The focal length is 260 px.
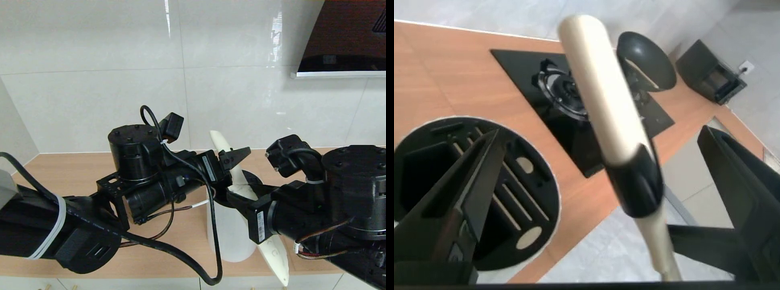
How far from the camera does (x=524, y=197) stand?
22.5 centimetres

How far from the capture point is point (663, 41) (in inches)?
57.05

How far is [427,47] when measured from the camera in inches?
20.86

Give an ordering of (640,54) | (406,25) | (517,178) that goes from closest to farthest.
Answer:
(517,178)
(406,25)
(640,54)

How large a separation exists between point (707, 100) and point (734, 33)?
1.648ft

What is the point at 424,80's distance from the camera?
0.473 m

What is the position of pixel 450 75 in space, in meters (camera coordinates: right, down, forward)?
(-0.279, -0.140, 0.521)

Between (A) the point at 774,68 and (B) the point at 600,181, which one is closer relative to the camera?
(B) the point at 600,181

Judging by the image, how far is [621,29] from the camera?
106.8 cm

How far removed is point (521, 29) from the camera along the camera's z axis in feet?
2.465

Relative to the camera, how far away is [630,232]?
1748 millimetres

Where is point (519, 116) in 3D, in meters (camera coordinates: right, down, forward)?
(-0.151, -0.064, 0.575)

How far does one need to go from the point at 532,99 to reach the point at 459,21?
25.4cm

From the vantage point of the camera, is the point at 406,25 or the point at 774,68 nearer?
the point at 406,25

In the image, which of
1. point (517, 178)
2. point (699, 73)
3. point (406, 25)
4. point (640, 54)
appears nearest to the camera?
point (517, 178)

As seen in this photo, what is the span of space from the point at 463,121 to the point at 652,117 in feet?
2.739

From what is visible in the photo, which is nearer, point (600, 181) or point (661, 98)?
point (600, 181)

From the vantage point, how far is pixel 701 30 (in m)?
1.710

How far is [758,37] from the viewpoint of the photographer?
1695 mm

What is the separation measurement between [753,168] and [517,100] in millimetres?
572

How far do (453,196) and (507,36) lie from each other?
0.753 meters

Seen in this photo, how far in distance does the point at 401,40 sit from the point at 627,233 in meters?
1.596

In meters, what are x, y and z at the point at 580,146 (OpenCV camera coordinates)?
(-0.016, 0.002, 0.653)
